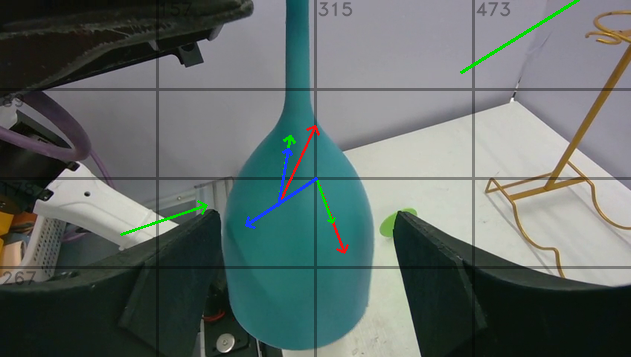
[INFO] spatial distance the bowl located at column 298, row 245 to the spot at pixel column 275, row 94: 57cm
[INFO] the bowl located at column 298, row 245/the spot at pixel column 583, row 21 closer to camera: the bowl located at column 298, row 245
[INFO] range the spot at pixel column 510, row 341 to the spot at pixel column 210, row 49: 60cm
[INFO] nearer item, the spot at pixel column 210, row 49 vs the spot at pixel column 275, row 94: the spot at pixel column 210, row 49
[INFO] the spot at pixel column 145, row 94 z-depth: 58cm
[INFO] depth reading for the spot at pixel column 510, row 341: 6cm
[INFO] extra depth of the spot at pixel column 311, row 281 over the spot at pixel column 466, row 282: 5cm
